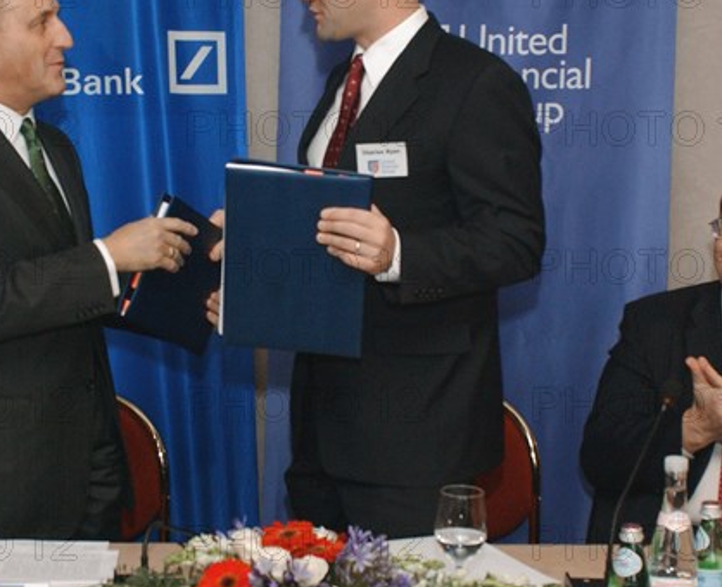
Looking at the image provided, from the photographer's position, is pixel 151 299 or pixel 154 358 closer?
pixel 151 299

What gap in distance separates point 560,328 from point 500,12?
1.12 metres

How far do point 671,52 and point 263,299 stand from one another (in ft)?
6.29

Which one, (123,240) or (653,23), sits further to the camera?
(653,23)

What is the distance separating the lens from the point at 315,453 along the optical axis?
362cm

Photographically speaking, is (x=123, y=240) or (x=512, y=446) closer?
(x=123, y=240)

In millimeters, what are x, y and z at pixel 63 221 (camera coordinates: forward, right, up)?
(3454, -781, 188)

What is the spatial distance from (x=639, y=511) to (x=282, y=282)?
1.12 meters

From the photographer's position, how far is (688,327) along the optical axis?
3.67 m

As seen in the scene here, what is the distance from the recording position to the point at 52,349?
3.41 metres

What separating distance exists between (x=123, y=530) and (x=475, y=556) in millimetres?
1662

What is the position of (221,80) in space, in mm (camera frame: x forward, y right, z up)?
(4458, -472, 724)

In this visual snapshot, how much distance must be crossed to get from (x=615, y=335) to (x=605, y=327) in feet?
0.15

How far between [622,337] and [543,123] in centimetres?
103

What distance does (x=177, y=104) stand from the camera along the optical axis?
446cm

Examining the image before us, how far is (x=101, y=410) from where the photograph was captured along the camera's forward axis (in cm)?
357

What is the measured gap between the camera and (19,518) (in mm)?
3348

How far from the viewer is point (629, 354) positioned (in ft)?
12.2

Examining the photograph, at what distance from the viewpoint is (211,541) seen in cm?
246

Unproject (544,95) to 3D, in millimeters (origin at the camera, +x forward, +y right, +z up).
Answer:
(4499, 629, 676)

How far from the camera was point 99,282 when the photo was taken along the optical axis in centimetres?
327
